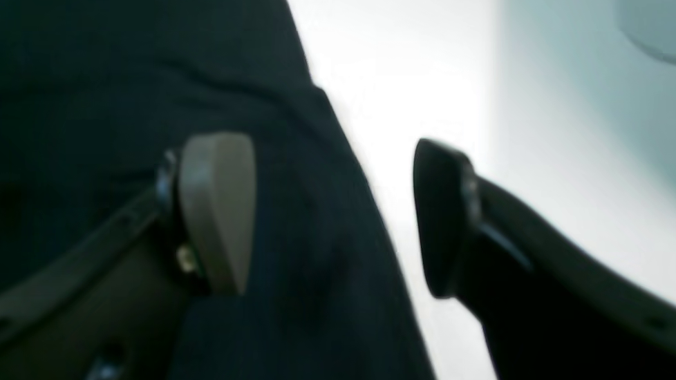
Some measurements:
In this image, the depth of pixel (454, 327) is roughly 17.7 cm.
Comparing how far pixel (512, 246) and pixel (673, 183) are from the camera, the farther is pixel (673, 183).
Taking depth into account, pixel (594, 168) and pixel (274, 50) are 17.5 cm apart.
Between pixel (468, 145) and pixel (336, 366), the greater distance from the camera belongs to pixel (468, 145).
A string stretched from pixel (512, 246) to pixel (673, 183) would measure 18.3 cm.
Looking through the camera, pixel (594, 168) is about 19.2 cm away.
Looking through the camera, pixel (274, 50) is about 19.8 cm away.
